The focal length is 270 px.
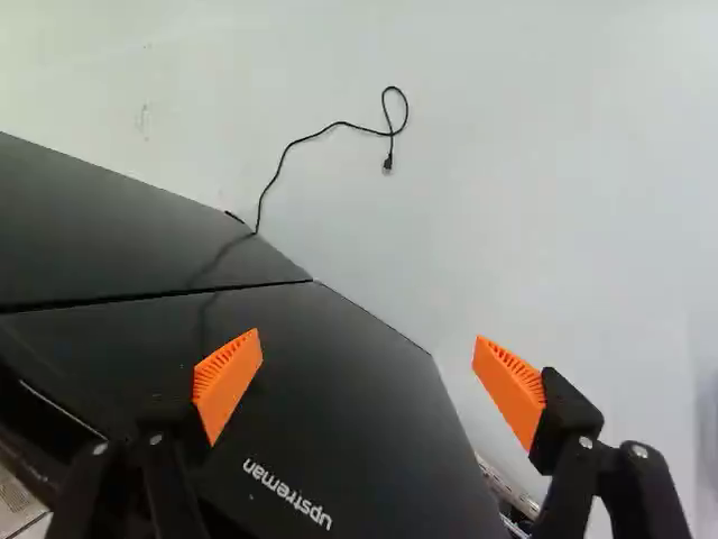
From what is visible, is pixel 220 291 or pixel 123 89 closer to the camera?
pixel 220 291

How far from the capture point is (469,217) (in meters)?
0.90

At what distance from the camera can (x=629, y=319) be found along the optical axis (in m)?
0.86

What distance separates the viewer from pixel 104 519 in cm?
8.2

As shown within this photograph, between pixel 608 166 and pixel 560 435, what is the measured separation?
3.573 feet

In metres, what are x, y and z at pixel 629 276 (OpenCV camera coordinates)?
(0.834, -0.018, 0.850)

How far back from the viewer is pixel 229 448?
0.18m

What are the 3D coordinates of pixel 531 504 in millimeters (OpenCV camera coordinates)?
(506, 703, 833)

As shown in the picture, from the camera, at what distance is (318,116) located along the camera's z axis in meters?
0.93

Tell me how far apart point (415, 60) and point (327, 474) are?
1142 mm

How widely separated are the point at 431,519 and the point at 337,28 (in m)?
1.29

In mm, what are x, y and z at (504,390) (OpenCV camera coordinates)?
(71, 57, 142)

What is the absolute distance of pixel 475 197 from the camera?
0.89 m

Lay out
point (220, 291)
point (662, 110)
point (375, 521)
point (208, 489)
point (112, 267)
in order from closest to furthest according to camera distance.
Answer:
point (208, 489) < point (375, 521) < point (112, 267) < point (220, 291) < point (662, 110)

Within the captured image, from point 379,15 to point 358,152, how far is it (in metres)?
0.47

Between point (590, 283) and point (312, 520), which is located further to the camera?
point (590, 283)

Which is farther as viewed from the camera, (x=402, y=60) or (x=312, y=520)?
(x=402, y=60)

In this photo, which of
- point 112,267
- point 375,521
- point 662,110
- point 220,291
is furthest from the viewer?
point 662,110

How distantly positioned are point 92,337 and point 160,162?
110.7cm

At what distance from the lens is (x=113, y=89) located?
1.00m

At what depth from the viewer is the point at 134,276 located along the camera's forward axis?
11.62 inches

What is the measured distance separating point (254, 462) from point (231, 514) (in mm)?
36

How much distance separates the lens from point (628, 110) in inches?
32.51
